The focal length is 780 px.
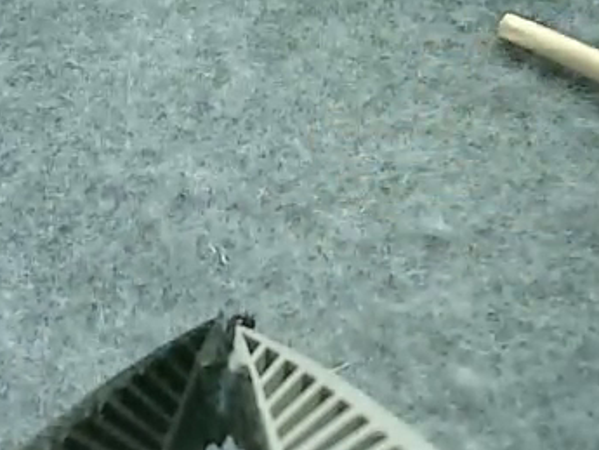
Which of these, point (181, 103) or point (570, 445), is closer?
point (570, 445)

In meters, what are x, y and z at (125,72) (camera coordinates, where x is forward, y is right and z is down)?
(0.187, -0.042, -0.037)

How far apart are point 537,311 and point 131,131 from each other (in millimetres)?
97

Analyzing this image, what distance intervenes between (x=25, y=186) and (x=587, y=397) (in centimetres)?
12.7

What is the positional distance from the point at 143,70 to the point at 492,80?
0.081 meters

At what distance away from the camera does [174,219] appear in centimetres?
17.2

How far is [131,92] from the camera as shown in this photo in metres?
0.184

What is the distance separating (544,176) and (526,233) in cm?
1.3

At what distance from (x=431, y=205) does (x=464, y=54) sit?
0.122 ft

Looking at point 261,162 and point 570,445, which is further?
point 261,162

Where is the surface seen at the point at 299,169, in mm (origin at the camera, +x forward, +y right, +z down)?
(173, 0, -12)

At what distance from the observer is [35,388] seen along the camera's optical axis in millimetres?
161

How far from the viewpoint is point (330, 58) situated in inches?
7.16

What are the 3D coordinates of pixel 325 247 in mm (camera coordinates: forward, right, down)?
(166, 5, 5)

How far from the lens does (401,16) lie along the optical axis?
18.4cm

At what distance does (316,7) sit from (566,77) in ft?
0.193

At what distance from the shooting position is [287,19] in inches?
7.35

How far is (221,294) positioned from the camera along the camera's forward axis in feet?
0.539

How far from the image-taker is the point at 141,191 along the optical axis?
17.5 cm

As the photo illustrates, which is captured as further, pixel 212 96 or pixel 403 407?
pixel 212 96

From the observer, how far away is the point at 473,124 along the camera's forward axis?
0.172 m
